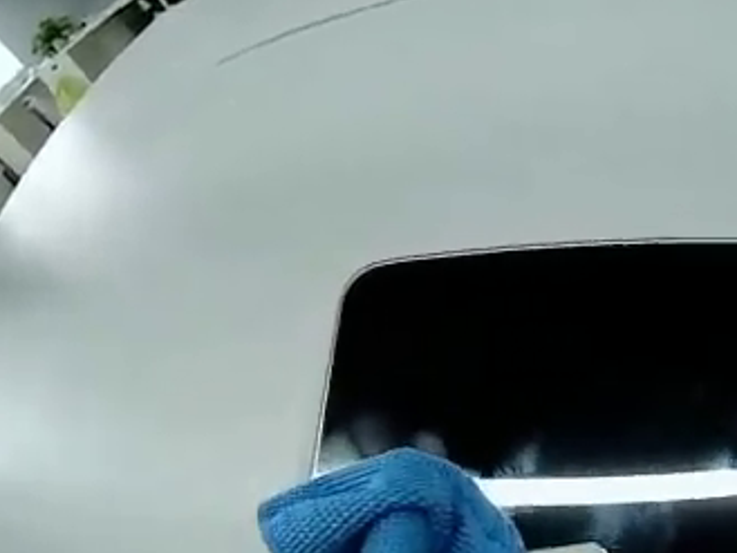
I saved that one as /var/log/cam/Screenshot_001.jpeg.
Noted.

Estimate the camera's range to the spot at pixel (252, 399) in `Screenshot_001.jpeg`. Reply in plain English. Estimated at 18.6 cm.
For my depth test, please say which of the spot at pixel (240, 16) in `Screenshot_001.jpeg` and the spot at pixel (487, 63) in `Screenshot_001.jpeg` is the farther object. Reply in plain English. The spot at pixel (240, 16) in `Screenshot_001.jpeg` is farther.
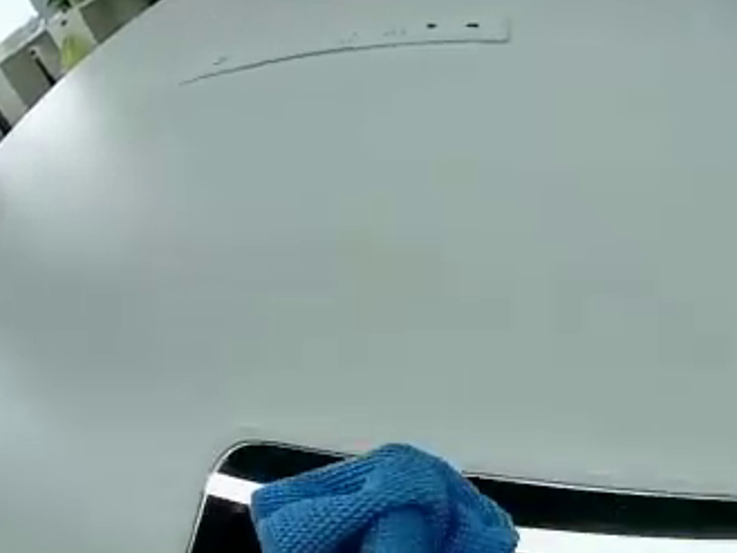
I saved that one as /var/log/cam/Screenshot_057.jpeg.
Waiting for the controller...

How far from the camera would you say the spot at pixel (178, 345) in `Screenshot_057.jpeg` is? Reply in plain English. It's roughly 20.3 cm from the lens.
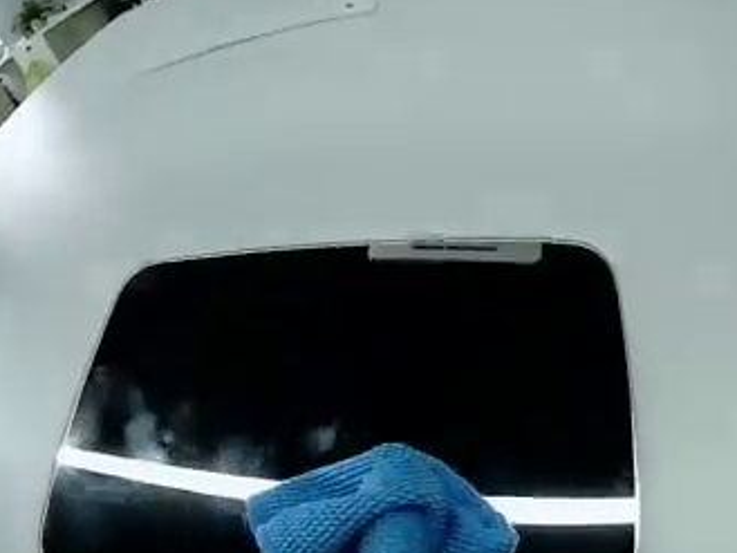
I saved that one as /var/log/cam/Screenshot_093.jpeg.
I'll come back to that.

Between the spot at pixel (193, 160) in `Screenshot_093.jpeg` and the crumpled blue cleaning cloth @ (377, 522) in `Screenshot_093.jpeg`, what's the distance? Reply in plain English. Just about 27.6 cm.
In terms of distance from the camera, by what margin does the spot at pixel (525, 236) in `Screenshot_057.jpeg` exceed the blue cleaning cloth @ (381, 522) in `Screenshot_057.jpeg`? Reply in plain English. It's 10.3 cm farther away.
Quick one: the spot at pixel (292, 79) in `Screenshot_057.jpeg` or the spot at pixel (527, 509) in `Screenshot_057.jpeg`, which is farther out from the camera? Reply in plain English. I'd go with the spot at pixel (292, 79) in `Screenshot_057.jpeg`.
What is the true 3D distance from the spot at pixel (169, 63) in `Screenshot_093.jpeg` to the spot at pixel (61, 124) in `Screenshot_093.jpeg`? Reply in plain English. It comes to 16.1 cm.
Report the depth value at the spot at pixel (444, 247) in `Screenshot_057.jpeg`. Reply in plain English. It's 20.4 cm away.
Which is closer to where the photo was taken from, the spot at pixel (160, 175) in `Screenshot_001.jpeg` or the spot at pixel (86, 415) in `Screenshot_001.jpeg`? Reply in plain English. The spot at pixel (86, 415) in `Screenshot_001.jpeg`, I think.
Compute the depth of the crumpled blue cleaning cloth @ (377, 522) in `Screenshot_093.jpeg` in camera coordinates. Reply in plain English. Close to 9.5 cm.
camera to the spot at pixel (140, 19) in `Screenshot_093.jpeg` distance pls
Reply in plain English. Estimated at 79.2 cm.
